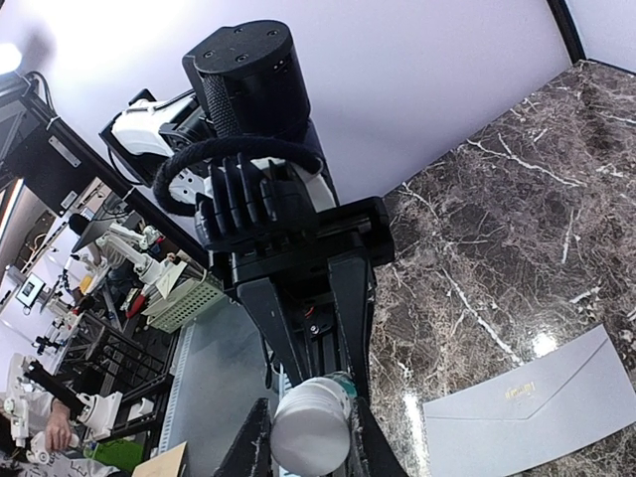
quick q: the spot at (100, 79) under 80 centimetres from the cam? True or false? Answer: true
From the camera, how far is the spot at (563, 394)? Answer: 24.2 centimetres
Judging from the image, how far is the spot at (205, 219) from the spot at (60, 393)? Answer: 103.4 centimetres
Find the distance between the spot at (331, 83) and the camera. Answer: 59.7 centimetres
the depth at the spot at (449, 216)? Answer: 51.7 centimetres
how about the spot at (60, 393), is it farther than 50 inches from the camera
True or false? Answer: false
